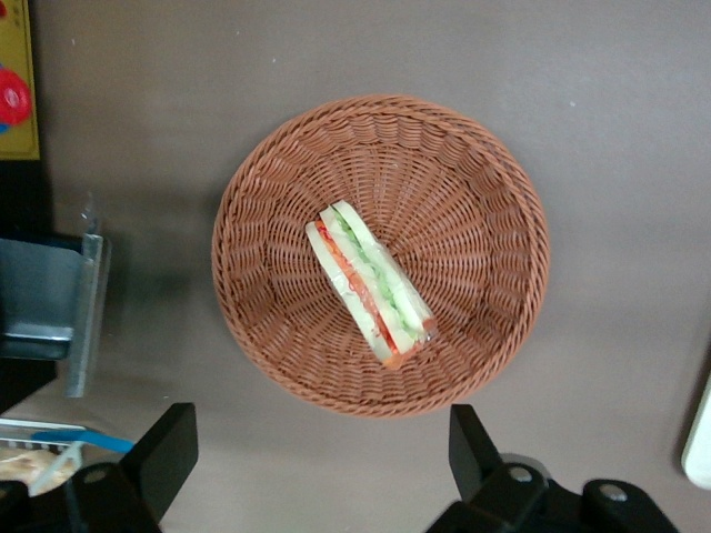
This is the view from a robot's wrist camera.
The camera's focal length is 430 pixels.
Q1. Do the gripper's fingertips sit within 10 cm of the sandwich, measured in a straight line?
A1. nope

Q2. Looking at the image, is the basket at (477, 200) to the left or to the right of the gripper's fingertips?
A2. right

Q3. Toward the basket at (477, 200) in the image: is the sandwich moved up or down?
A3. up

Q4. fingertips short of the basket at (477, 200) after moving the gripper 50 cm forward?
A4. nope

